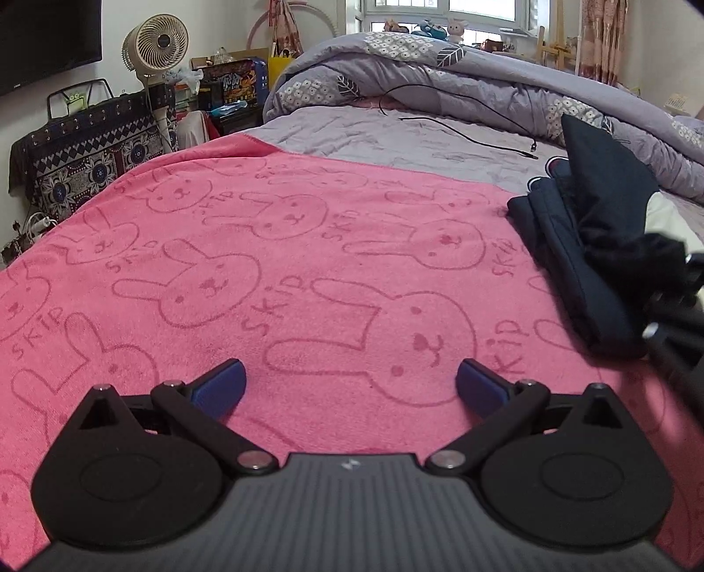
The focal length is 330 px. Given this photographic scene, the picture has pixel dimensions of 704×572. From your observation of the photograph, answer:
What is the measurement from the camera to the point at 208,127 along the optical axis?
137.7cm

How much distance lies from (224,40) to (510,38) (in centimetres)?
201.2

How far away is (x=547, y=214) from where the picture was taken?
0.233 m

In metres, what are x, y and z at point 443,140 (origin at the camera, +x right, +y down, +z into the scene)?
(0.169, -0.273, 0.568)

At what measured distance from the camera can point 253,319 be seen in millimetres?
169

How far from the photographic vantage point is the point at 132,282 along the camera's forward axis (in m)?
0.187

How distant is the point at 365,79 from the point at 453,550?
943 millimetres

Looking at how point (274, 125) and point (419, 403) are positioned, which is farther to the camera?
point (274, 125)

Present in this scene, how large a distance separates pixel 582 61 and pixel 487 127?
156.7 cm

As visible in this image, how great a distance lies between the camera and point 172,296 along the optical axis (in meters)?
0.180

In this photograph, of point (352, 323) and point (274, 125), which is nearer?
point (352, 323)

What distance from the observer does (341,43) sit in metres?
0.735

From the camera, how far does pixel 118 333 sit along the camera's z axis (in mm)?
150

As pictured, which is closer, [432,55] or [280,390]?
[280,390]

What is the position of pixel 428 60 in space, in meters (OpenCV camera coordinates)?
(0.193, -0.580, 0.697)

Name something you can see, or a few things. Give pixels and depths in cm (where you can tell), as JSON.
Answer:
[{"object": "black cable", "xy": [460, 133]}, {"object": "rolled grey floral duvet", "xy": [440, 74], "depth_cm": 70.1}, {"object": "fan", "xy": [156, 44], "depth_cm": 81.9}, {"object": "patterned covered stand", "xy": [88, 149], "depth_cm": 81.3}, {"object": "lilac sheet", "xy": [396, 136], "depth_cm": 55.8}, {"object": "pink rabbit-print towel", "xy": [281, 273], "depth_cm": 20.6}]

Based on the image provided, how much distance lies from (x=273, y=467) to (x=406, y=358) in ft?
0.339

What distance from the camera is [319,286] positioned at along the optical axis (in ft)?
0.637
